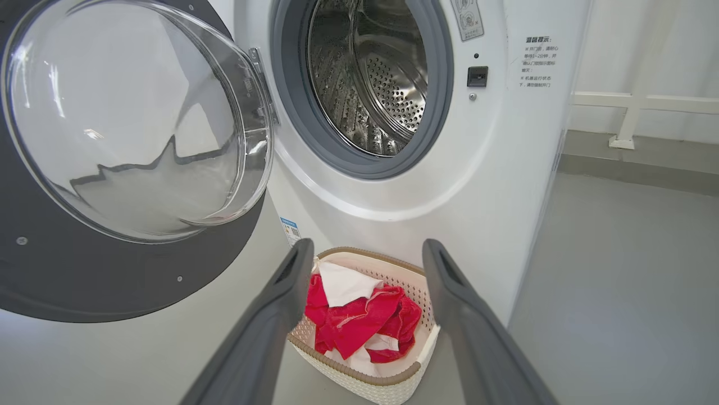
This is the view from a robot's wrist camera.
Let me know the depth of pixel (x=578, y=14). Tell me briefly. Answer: The distance between the lens and pixel (x=578, y=14) is 23 cm.
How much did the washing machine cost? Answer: I can't tell the washing machine's price from this photo.
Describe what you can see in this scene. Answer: A white front-loading washing machine stands with its round door open, showing a metal drum. Below it, a basket holding red and white fabric sits on a grey floor, between two dark gripper fingers. A white frame stands by the wall on the right.
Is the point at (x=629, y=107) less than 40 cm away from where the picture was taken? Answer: no
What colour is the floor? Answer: Grey.
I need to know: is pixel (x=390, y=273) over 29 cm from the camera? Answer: yes
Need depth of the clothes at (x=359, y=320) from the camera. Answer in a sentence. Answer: From the lens, the clothes at (x=359, y=320) are about 50 cm away.
